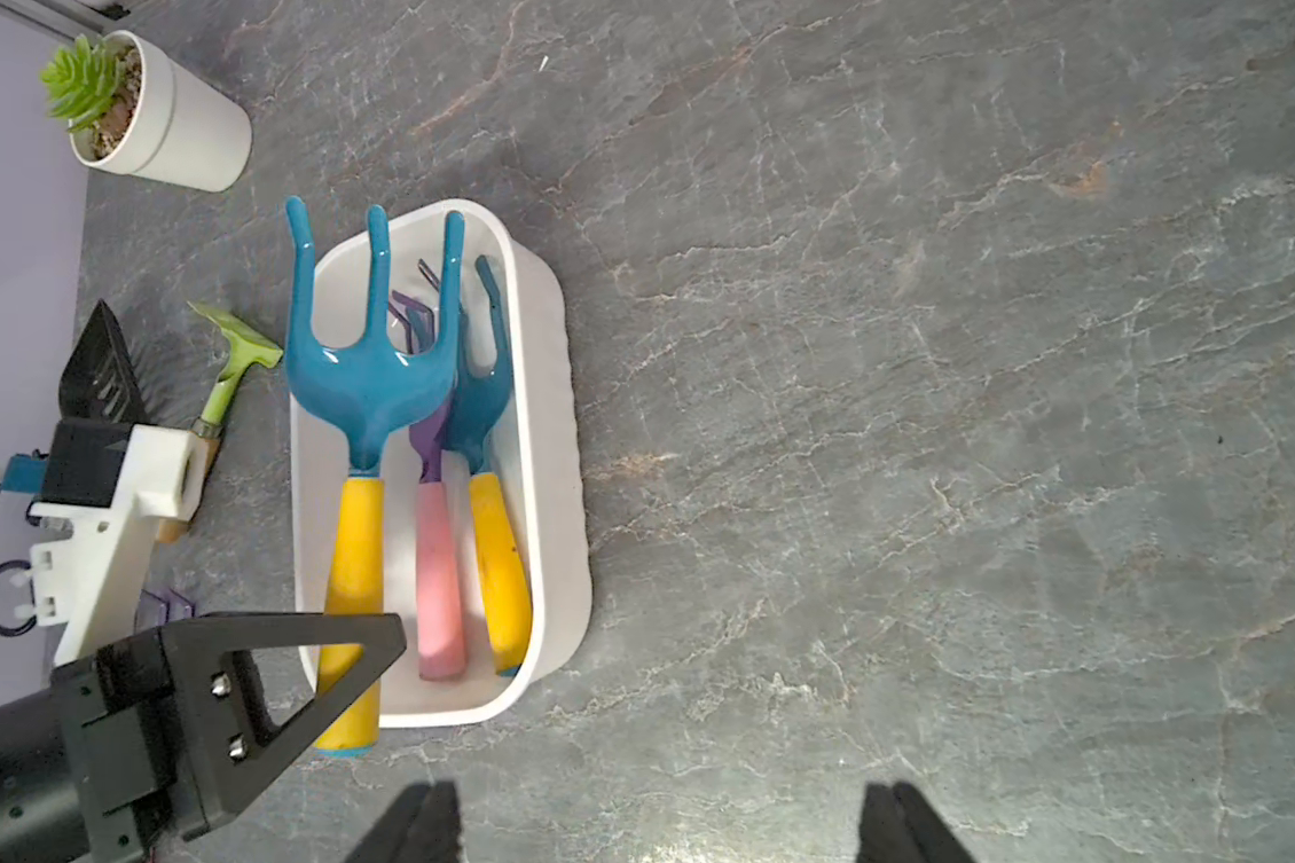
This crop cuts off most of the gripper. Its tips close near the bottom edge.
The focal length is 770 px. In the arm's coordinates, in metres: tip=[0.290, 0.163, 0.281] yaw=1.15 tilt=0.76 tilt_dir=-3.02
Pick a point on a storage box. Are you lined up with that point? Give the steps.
Storage box: at (555, 441)
Spot straight below the gripper: (932, 627)
Error right in the picture ≈ -0.170 m
Error up in the picture ≈ 0.078 m
Picture right, in the arm's axes = (cos(yaw), sin(yaw)) = (cos(1.15), sin(1.15)) = (0.408, 0.913)
Picture up, in the arm's axes = (-sin(yaw), cos(yaw)) = (-0.913, 0.408)
Move = error right × picture right + error up × picture up = -0.170 × (0.408, 0.913) + 0.078 × (-0.913, 0.408) = (-0.141, -0.123) m
Goal = tip + move = (0.290, 0.163) + (-0.141, -0.123) = (0.149, 0.040) m
Distance to move = √((-0.141)² + (-0.123)²) = 0.187 m
Lined up (within 0.02 m)? 0.187 ≥ 0.02, so no
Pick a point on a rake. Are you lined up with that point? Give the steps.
Rake: at (366, 370)
Spot straight below the gripper: (932, 627)
Error right in the picture ≈ -0.221 m
Error up in the picture ≈ 0.103 m
Picture right, in the arm's axes = (cos(yaw), sin(yaw)) = (cos(1.15), sin(1.15)) = (0.408, 0.913)
Picture up, in the arm's axes = (-sin(yaw), cos(yaw)) = (-0.913, 0.408)
Move = error right × picture right + error up × picture up = -0.221 × (0.408, 0.913) + 0.103 × (-0.913, 0.408) = (-0.184, -0.160) m
Goal = tip + move = (0.290, 0.163) + (-0.184, -0.160) = (0.106, 0.003) m
Distance to move = √((-0.184)² + (-0.160)²) = 0.244 m
Lined up (within 0.02 m)? 0.244 ≥ 0.02, so no
